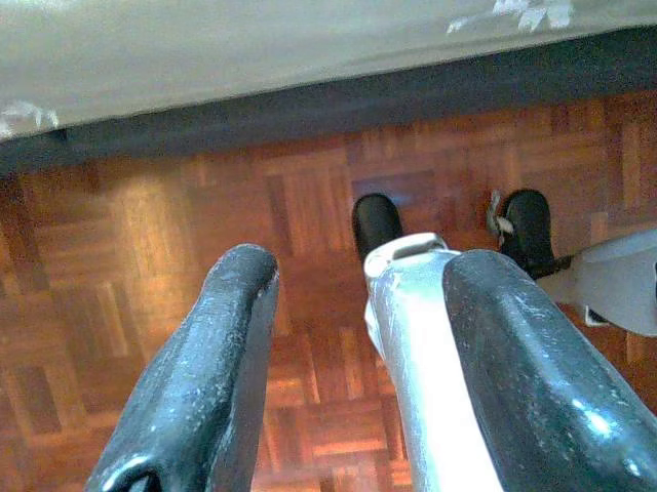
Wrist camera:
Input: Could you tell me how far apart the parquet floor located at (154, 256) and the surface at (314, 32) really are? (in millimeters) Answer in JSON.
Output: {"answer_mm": 513}
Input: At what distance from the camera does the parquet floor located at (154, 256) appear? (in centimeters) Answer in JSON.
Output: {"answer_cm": 66.7}
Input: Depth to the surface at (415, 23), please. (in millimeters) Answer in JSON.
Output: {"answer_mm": 270}
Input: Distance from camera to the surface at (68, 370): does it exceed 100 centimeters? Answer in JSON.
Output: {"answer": false}
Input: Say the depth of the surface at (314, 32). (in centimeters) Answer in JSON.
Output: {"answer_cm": 26.3}
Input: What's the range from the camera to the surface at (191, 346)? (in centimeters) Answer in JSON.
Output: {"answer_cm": 6.2}
